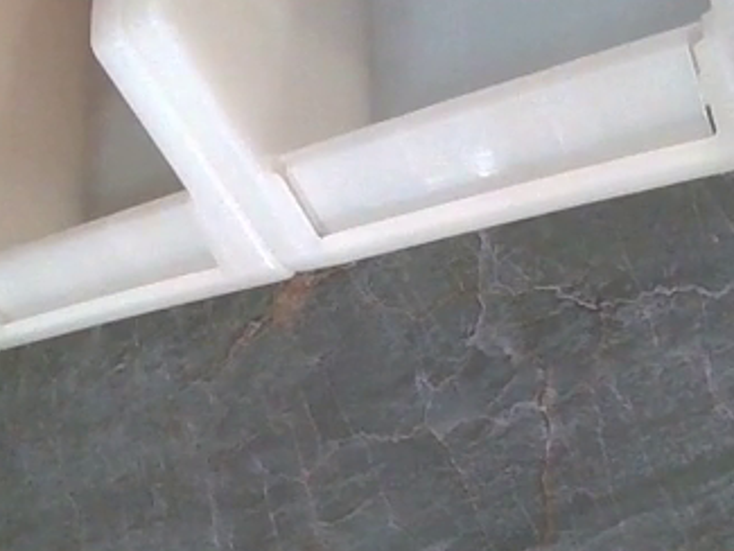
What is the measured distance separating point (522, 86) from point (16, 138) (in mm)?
191

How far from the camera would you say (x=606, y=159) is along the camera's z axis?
0.171m

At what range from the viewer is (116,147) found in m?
0.309

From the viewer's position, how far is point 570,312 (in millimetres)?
202

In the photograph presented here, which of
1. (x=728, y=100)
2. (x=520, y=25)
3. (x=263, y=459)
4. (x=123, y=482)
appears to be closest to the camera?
(x=728, y=100)

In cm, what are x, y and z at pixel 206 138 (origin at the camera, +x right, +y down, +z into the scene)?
(-3.4, -2.9, 19.8)

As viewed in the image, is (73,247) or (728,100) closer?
(728,100)

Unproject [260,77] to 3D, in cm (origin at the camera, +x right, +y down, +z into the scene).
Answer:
(-2.4, -4.5, 20.7)

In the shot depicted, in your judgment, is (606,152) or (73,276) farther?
(73,276)

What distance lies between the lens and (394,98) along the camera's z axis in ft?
0.792

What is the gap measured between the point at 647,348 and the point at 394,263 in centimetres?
7.3

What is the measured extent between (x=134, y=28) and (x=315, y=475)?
0.391ft

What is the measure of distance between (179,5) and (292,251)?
58mm

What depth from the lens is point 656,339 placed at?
189 mm

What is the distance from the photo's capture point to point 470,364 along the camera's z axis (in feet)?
0.705

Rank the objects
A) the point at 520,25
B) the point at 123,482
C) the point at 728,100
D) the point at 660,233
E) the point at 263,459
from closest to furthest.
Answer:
the point at 728,100, the point at 660,233, the point at 520,25, the point at 263,459, the point at 123,482

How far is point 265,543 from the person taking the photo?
0.241 metres

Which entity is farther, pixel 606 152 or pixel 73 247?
pixel 73 247

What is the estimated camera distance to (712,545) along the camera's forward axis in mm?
172

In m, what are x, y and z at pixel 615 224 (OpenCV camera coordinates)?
(0.057, -0.012, 0.200)

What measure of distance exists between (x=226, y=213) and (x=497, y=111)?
6.9 cm

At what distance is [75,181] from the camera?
1.028 feet

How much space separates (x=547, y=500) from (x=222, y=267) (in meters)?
0.097
